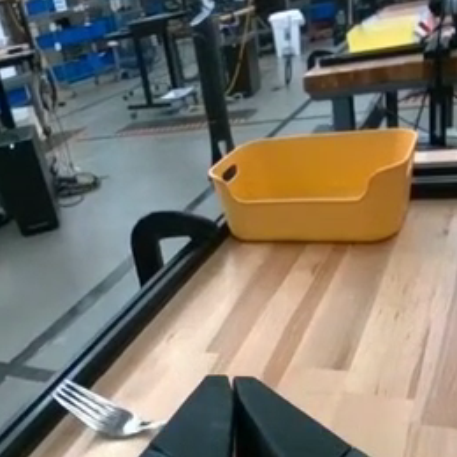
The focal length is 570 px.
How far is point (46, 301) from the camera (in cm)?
275.5
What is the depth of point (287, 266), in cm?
56.4
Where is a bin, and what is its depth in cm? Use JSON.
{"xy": [322, 169], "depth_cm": 67.8}
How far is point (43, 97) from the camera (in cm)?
557.9
